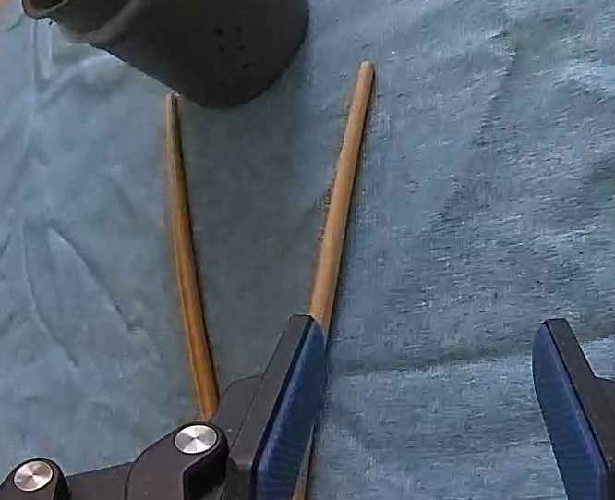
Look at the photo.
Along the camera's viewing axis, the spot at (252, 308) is twenty-two centimetres out.
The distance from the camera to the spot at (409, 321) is eighteen centimetres.
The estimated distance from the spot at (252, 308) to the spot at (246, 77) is nine centimetres.
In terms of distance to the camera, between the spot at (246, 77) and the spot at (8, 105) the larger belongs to the spot at (8, 105).
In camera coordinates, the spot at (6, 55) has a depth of forty-three centimetres.
